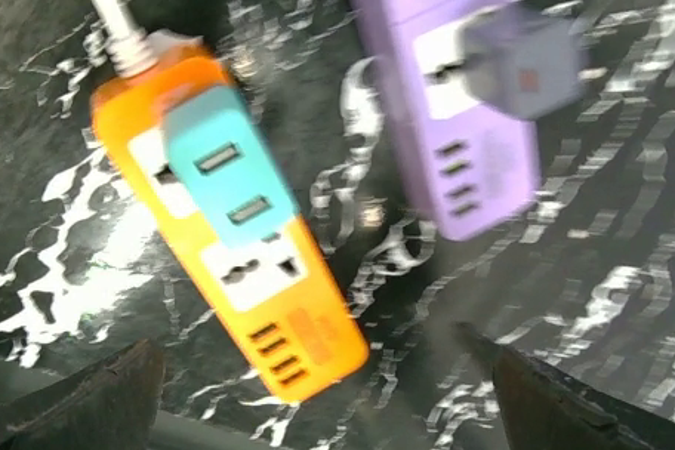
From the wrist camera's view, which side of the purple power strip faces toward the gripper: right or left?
Left.
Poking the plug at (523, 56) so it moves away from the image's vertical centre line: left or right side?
Left.
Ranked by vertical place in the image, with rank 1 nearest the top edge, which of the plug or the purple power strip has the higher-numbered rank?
The purple power strip.
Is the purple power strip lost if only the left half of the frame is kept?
Yes.
